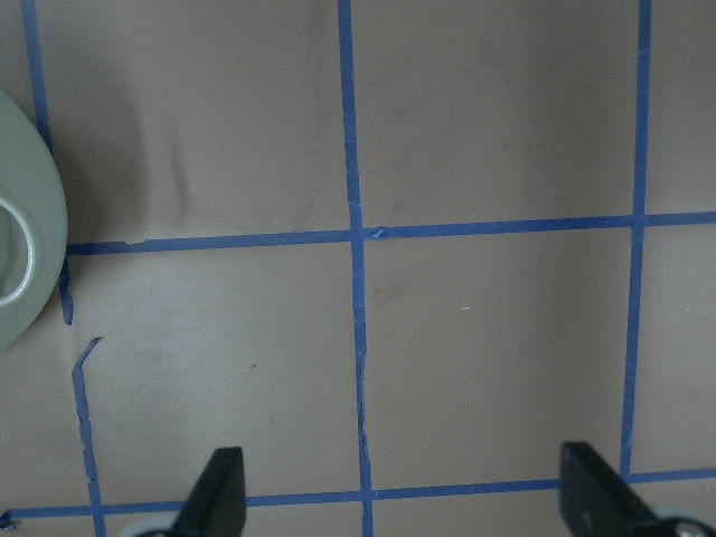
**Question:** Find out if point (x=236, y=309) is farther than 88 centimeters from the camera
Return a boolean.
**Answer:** false

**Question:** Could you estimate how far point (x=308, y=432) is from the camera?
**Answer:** 46.2 centimeters

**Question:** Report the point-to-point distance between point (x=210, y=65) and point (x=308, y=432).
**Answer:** 31.7 centimeters

